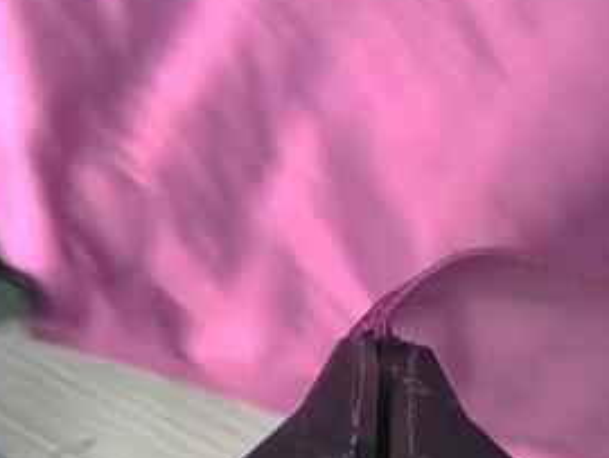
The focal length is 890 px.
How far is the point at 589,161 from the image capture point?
15.6 centimetres

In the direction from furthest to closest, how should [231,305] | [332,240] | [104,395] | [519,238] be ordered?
[104,395], [231,305], [332,240], [519,238]

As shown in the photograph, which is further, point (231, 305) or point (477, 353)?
point (231, 305)

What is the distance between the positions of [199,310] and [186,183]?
0.04 metres

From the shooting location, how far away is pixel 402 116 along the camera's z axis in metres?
0.18

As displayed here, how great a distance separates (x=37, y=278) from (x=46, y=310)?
1.3cm

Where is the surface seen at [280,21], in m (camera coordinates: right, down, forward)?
(-0.005, -0.045, 0.197)

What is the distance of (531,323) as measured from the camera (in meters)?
0.18

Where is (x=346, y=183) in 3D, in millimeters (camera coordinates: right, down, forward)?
(10, -10, 202)

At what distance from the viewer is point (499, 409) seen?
0.631ft

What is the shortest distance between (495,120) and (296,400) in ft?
0.36

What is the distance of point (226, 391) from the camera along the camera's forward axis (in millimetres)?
266

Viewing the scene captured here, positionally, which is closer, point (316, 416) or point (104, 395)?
point (316, 416)

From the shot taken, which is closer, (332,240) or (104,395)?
(332,240)

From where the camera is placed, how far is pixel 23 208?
11.45 inches

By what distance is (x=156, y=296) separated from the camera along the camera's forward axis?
10.72 inches

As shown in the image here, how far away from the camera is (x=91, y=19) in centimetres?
24.3

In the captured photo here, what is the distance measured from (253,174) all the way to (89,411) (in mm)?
161

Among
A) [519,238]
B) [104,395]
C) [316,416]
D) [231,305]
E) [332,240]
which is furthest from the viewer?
[104,395]

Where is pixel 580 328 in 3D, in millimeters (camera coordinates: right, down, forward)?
(55, 20, 171)

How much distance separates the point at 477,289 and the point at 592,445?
0.04 meters

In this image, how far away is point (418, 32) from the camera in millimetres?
173

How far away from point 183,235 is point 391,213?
78mm
